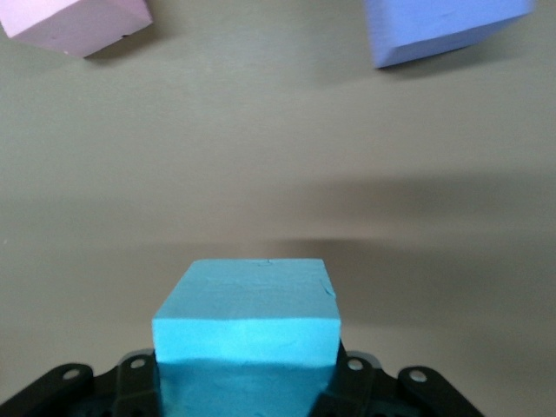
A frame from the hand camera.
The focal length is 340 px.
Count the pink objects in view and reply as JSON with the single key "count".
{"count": 1}
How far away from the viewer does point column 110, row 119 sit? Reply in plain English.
The distance from the camera to point column 110, row 119 comes out to 10.6 in.
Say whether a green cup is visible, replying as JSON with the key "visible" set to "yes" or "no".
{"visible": "no"}
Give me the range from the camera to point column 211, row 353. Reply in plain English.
Point column 211, row 353 is at a depth of 4.4 in.
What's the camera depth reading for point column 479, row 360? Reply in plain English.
The z-distance from the camera to point column 479, row 360 is 10.3 in.
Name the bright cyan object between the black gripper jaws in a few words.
a foam-like block
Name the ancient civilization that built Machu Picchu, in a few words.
the Inca
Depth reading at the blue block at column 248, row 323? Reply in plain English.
Seen from the camera, the blue block at column 248, row 323 lies at a depth of 4.3 in.
